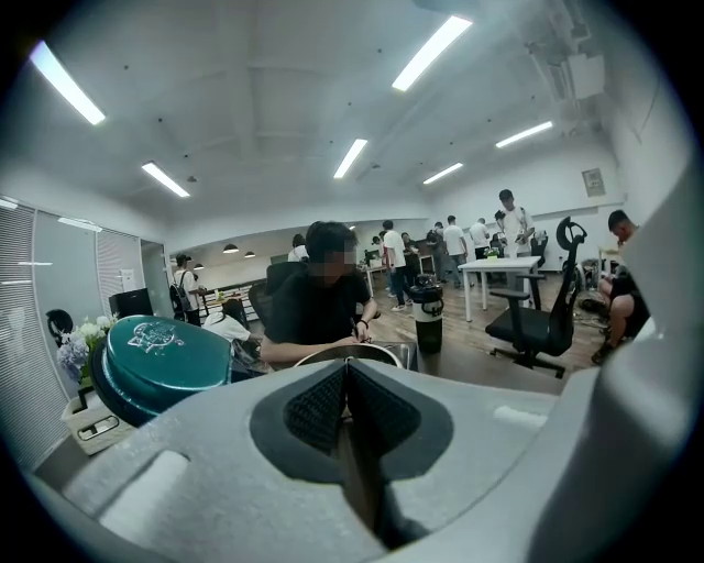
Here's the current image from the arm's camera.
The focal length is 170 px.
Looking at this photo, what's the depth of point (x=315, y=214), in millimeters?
4036 mm from the camera.
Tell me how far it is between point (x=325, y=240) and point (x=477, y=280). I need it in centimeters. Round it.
Around 440 cm.
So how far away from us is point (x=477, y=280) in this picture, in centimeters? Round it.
Maybe 352 cm.
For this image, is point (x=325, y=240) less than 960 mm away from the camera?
yes
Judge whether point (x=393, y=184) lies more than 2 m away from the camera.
yes
